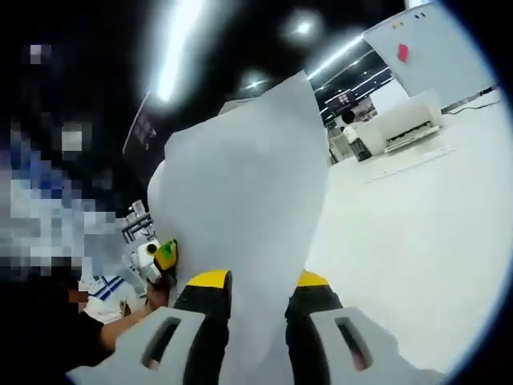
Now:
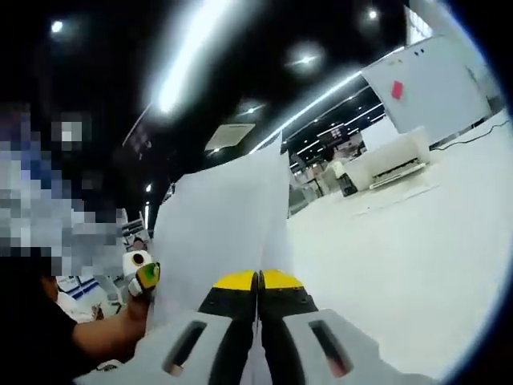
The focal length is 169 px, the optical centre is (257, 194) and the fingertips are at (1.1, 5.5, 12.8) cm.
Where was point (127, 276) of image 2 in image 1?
[144, 267]
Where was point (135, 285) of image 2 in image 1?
[153, 270]
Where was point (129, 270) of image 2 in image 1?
[145, 261]
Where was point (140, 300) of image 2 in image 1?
[159, 286]
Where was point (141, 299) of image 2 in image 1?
[160, 285]
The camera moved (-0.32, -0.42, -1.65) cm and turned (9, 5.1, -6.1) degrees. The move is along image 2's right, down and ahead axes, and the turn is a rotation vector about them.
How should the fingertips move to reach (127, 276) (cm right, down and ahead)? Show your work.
Same point in image 1: (144, 267)
Lens distortion: too large to triangulate
Depth: about 19.2 cm
Right of the camera: about -21.2 cm
Down from the camera: about 13.4 cm
From the fingertips = (right, down, depth) - fingertips = (-21.2, 13.4, 19.2) - (1.1, 5.5, 12.8) = (-22.3, 7.9, 6.4) cm
Is that point where the fingertips would close? no
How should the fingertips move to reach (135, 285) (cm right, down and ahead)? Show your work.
Same point in image 1: (153, 270)
Lens distortion: too large to triangulate
Depth: about 16.1 cm
Right of the camera: about -16.7 cm
Down from the camera: about 12.4 cm
From the fingertips = (right, down, depth) - fingertips = (-16.7, 12.4, 16.1) - (1.1, 5.5, 12.8) = (-17.8, 6.9, 3.3) cm
Is that point where the fingertips would close? no
